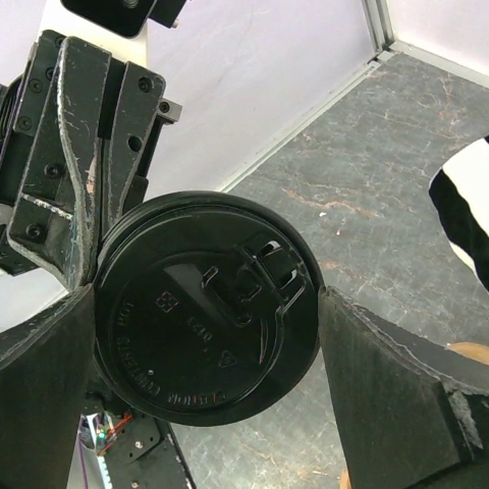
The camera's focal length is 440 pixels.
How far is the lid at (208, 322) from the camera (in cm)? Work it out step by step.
Physical span ~ 8.4 cm
Edges: (208, 193), (208, 425)
Span in the image = 425 - 193 = 232 px
Distance = focal length * physical span / span in the image = 440 * 8.4 / 232 = 15.9 cm
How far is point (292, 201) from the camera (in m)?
0.757
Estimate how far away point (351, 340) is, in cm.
11.1
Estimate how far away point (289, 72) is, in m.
0.839
